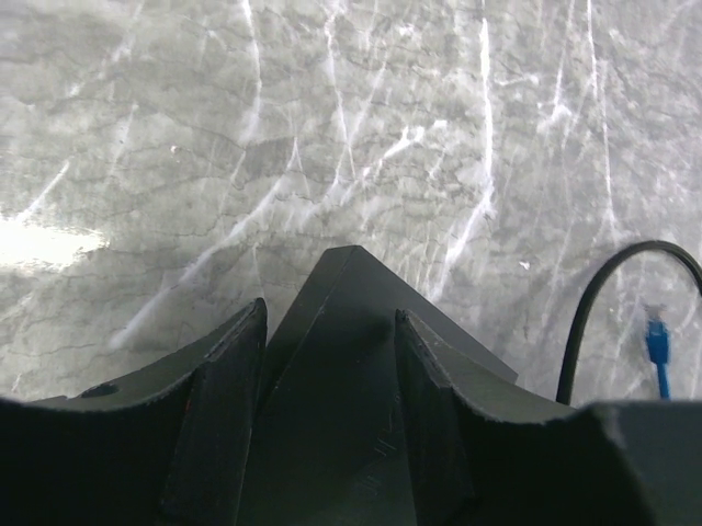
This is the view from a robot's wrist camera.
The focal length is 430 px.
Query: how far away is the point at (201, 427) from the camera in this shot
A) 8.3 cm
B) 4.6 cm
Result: A
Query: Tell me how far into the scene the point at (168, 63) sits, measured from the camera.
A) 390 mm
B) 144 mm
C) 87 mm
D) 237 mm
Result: B
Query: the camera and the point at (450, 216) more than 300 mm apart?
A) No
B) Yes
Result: A
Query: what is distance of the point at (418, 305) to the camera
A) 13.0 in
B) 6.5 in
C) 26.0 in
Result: B
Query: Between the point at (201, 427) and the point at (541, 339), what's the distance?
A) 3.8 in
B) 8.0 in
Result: B
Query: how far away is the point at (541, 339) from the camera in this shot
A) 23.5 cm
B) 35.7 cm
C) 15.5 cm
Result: A
